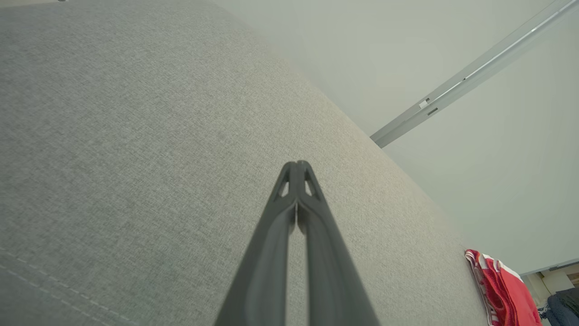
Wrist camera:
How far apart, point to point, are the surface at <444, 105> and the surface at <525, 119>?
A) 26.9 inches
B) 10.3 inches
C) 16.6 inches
B) 10.3 inches

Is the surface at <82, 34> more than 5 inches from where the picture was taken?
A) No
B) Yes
B) Yes

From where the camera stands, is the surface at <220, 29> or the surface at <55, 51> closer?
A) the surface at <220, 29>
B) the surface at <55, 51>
B) the surface at <55, 51>

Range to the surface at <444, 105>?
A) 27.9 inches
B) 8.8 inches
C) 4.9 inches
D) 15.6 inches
A) 27.9 inches

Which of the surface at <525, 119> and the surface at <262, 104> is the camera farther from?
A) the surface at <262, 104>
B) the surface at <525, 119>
B) the surface at <525, 119>

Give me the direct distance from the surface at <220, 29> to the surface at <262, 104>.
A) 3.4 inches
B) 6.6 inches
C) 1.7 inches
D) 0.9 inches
B) 6.6 inches

